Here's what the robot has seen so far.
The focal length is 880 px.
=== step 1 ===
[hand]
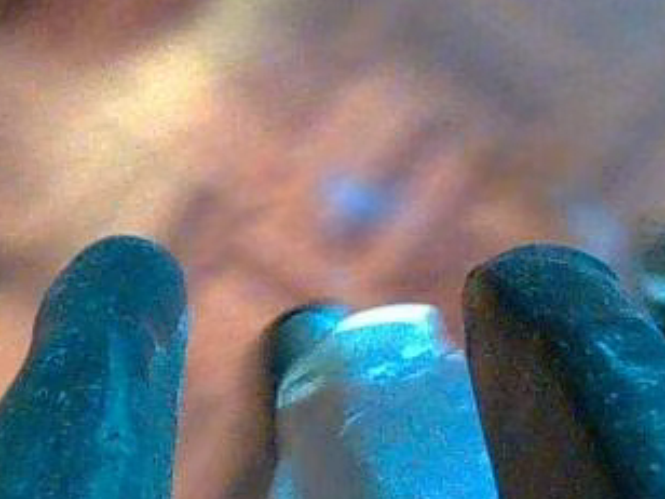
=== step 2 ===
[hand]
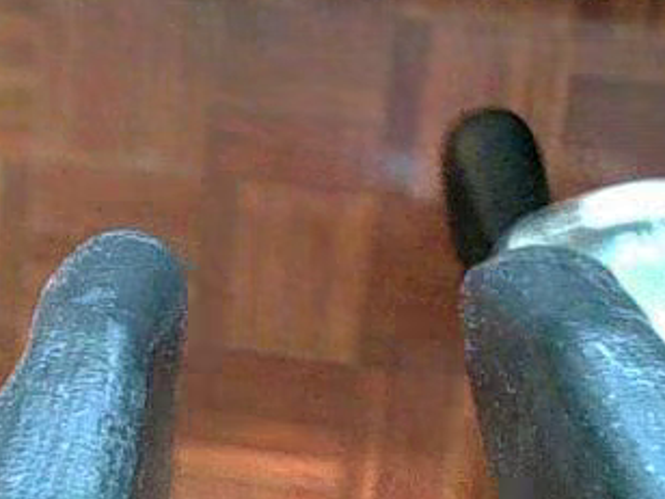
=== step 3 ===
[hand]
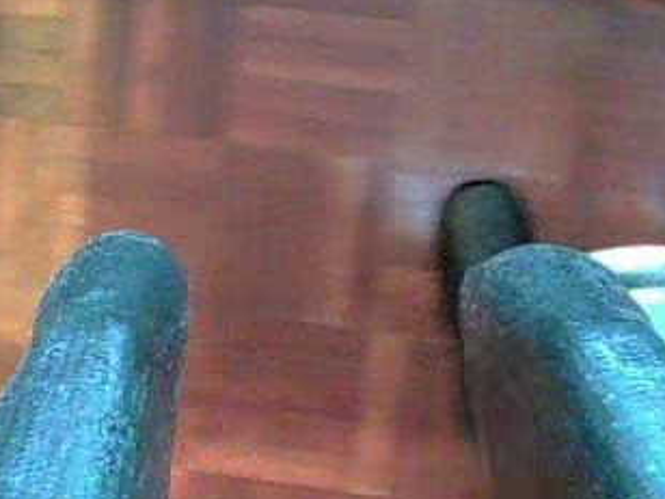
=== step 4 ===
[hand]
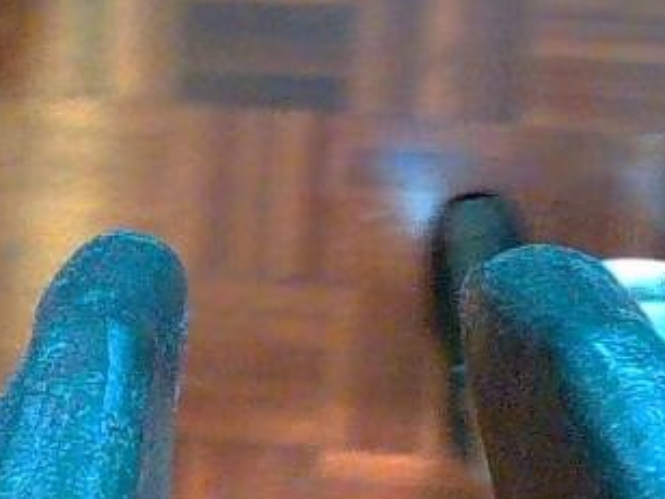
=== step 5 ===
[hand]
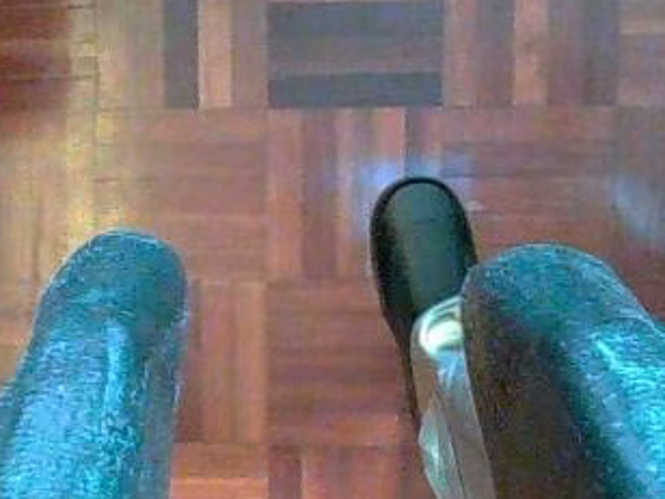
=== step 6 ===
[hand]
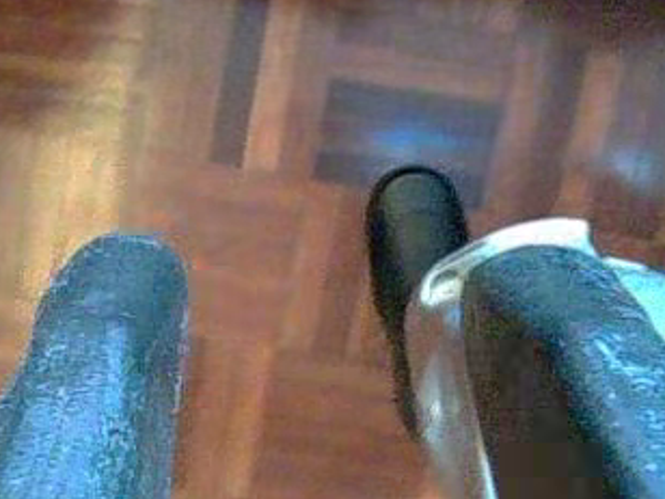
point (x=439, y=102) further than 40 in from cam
Nope
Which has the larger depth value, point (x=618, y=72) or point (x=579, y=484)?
Point (x=618, y=72)
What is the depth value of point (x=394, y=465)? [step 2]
Roughly 27.0 in
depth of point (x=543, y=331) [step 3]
Roughly 3.3 in
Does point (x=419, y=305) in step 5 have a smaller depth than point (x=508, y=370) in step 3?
Nope
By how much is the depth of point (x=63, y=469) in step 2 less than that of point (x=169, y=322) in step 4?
1.0 in
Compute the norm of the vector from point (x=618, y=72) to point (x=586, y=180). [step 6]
Roughly 3.2 in
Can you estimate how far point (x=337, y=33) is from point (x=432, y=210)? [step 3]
Roughly 5.8 in
